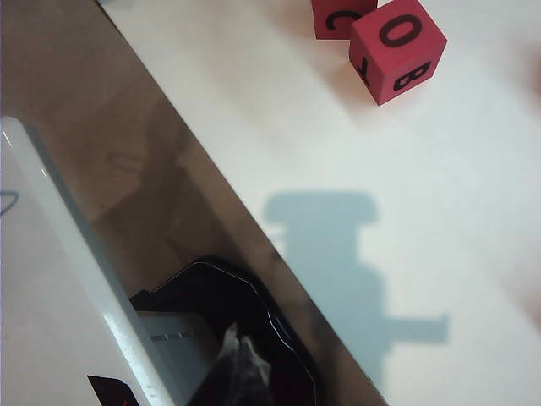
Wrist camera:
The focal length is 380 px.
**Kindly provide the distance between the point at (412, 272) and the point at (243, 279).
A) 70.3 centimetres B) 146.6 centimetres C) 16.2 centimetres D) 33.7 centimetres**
A) 70.3 centimetres

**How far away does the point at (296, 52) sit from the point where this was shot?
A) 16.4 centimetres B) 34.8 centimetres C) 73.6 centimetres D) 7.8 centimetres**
B) 34.8 centimetres

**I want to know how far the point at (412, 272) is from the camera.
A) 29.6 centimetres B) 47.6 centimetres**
A) 29.6 centimetres

